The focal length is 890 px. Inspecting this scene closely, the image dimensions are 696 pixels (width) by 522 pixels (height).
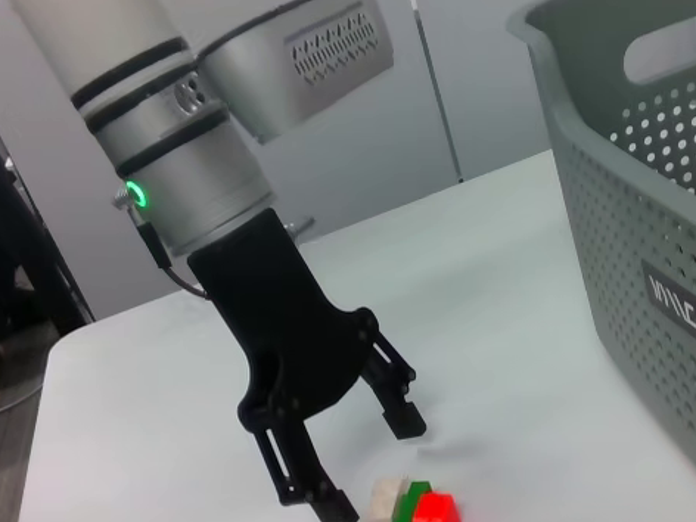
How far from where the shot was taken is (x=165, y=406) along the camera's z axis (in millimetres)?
613

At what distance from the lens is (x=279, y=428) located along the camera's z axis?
396 millimetres

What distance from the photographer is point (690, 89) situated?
498 millimetres

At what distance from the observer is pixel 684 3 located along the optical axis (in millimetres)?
480

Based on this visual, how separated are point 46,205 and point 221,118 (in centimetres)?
57.6

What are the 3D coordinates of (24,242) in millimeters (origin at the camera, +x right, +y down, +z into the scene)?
(-389, -22, 1113)

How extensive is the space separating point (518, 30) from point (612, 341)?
16.8 centimetres

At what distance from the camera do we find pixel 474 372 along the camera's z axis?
53.1 cm

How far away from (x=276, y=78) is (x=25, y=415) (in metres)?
2.033

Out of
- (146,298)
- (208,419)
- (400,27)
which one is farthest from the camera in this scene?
(146,298)

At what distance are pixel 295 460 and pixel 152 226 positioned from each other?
0.122 meters

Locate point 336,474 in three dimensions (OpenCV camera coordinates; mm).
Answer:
(-6, 117, 492)

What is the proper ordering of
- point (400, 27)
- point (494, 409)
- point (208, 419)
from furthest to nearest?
point (400, 27) → point (208, 419) → point (494, 409)

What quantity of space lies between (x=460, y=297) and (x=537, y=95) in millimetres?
336

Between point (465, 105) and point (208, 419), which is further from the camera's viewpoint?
point (465, 105)

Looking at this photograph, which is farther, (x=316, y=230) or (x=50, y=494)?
(x=316, y=230)

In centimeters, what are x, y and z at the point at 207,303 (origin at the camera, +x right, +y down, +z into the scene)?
(-11.4, 3.4, 73.4)

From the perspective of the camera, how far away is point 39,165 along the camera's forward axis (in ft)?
2.898

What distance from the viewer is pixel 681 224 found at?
0.314 m

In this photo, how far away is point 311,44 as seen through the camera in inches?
15.07

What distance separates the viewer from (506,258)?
638mm

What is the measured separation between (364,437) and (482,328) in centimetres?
11.2

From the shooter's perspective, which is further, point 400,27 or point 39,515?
point 400,27
